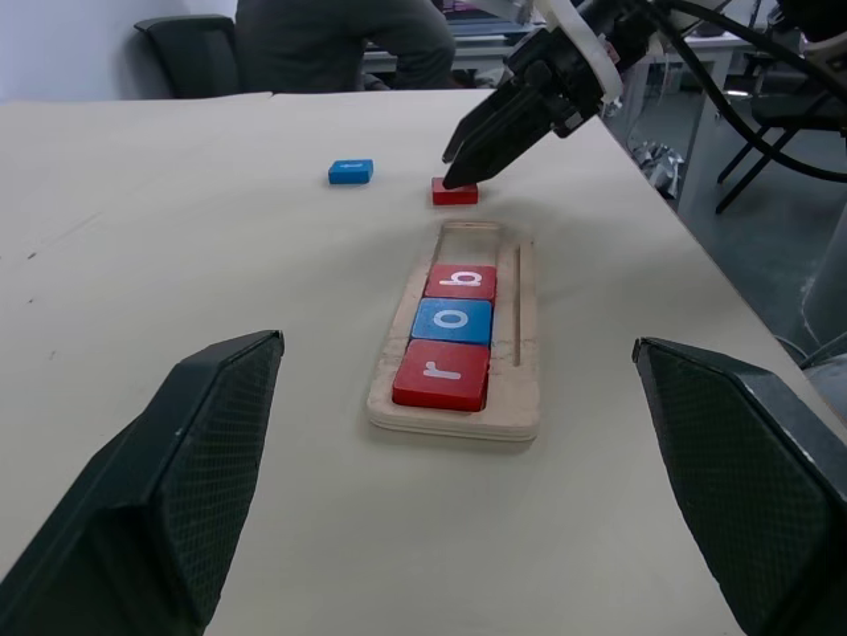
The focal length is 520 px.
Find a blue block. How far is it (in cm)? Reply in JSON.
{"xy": [447, 321], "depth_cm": 22.1}
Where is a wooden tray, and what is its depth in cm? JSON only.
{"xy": [507, 418], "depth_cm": 17.7}
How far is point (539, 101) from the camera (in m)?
0.293
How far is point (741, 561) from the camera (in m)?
0.070
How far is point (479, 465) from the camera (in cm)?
16.9
